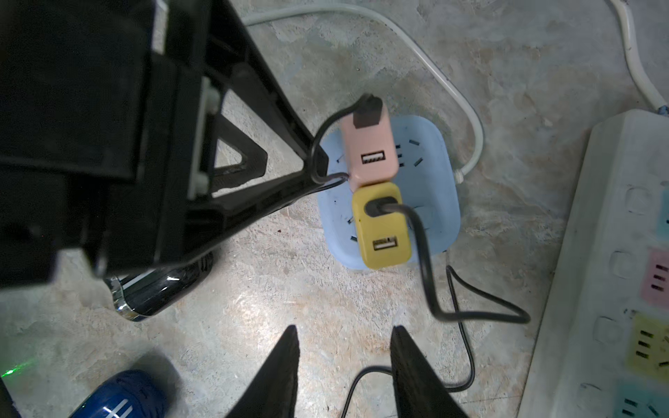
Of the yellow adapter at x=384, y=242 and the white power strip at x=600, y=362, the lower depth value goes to the yellow adapter.
